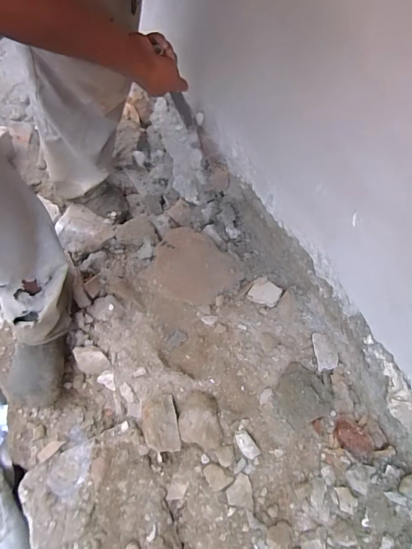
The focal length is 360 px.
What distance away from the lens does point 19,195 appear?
50.8 centimetres

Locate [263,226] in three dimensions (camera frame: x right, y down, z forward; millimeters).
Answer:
(122, -101, 771)

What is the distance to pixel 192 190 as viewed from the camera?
845 mm

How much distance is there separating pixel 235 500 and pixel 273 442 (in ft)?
0.34

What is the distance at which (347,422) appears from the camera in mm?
605

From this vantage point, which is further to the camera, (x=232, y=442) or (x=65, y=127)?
(x=65, y=127)

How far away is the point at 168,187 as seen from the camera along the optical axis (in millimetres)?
1000

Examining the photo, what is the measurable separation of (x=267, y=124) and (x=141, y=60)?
0.21m

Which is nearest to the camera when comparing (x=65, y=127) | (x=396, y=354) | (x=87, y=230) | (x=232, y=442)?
(x=396, y=354)

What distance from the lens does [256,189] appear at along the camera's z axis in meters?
0.71

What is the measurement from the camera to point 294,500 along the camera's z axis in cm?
57.2

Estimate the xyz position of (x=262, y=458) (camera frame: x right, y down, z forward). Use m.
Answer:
(0.092, 0.300, 0.594)

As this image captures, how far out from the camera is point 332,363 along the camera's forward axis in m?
0.65

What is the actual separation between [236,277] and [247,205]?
0.537 feet

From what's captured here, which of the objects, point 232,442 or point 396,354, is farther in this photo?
point 232,442

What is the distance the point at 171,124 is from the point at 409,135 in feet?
2.22

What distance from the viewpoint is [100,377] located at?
671 mm

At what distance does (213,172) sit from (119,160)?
0.31 m

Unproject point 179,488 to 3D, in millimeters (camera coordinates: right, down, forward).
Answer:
(-43, 340, 579)

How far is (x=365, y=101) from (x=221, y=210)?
0.45 m

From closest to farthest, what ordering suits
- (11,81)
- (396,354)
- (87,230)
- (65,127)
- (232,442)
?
1. (396,354)
2. (232,442)
3. (65,127)
4. (87,230)
5. (11,81)

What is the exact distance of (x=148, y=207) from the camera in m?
0.99

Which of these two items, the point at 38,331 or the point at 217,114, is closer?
the point at 38,331
